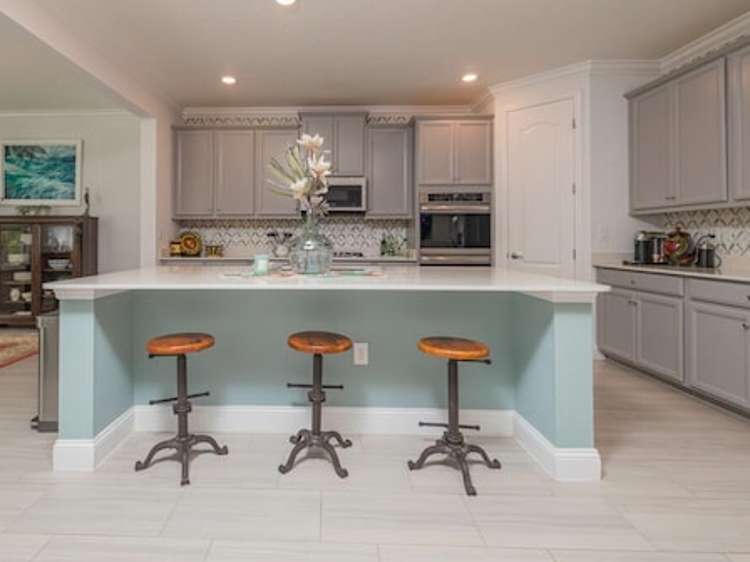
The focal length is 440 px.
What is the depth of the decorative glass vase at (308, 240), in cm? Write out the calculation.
Opposite edges: (311, 214), (311, 274)
True size ≈ 32.5 cm
Apparent size = 274 - 214 = 60 px
Distance from the camera = focal length × true size / apparent size = 440 × 32.5 / 60 = 238.3 cm
